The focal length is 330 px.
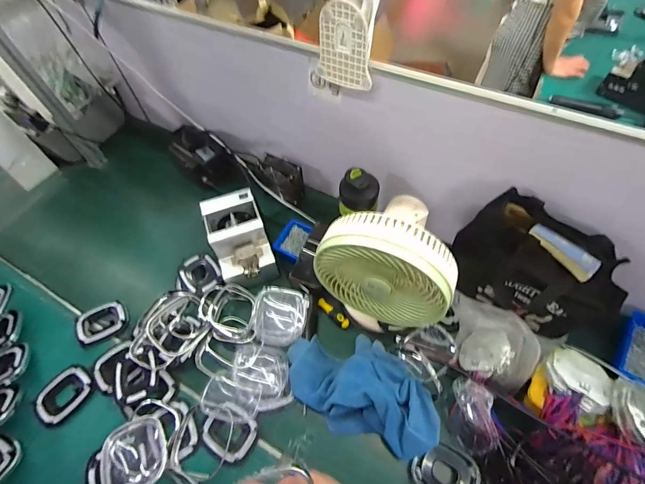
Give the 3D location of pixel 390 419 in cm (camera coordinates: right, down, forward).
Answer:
(12.2, 32.0, 59.1)

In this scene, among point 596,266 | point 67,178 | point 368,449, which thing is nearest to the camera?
point 596,266

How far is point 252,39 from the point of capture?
116.6cm

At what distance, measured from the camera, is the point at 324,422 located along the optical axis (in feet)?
2.119

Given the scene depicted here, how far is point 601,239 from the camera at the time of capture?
583mm

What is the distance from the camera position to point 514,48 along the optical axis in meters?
1.182

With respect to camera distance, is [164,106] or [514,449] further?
[164,106]

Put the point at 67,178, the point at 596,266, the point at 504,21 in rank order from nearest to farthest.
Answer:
the point at 596,266
the point at 67,178
the point at 504,21

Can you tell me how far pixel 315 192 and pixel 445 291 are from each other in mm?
564

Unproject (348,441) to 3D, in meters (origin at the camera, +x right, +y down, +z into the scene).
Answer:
(0.051, 0.386, 0.637)

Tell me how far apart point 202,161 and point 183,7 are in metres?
0.553

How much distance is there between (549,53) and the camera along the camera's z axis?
1121mm

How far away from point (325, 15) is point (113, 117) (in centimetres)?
88.4

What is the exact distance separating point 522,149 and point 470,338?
46.6cm

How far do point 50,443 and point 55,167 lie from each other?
78.1cm

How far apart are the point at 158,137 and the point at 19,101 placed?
0.332m

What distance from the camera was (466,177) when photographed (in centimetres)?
85.6

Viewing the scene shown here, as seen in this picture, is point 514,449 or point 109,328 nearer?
point 514,449

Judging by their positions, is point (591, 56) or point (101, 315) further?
point (591, 56)

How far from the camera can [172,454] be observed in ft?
2.024

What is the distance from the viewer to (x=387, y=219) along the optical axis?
0.476 m

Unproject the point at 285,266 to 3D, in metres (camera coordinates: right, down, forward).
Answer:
(-0.093, 0.062, 0.826)

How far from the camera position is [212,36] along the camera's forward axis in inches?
42.57
